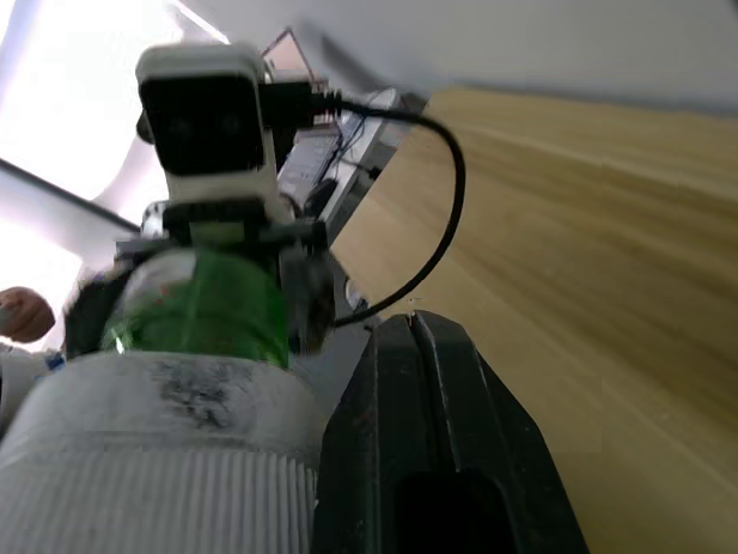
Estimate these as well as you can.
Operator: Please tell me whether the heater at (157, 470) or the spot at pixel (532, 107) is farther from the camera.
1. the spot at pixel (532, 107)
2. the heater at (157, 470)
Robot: 1
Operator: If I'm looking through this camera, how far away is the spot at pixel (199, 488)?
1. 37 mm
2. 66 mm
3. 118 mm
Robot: 2
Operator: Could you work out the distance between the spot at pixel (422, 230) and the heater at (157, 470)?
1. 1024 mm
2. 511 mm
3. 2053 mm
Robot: 2
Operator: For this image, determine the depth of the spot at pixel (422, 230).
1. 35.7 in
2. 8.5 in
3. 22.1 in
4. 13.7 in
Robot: 3
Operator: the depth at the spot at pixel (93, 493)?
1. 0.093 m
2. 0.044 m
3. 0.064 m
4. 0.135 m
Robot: 3
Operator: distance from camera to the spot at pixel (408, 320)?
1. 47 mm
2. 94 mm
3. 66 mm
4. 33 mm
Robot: 2
